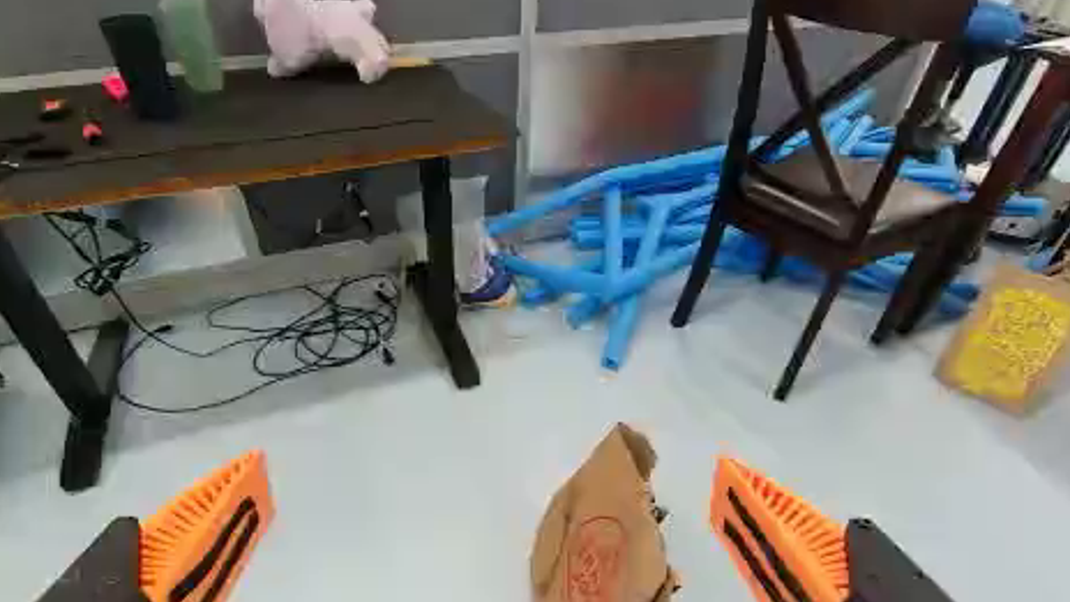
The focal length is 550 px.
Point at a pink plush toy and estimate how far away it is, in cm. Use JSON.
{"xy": [321, 21], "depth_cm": 124.1}
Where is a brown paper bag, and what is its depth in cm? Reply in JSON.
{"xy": [607, 584], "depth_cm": 84.8}
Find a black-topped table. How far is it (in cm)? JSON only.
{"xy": [275, 157], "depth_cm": 93.1}
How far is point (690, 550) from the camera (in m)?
1.097
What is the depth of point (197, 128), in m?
1.024
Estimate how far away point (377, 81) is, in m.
1.260
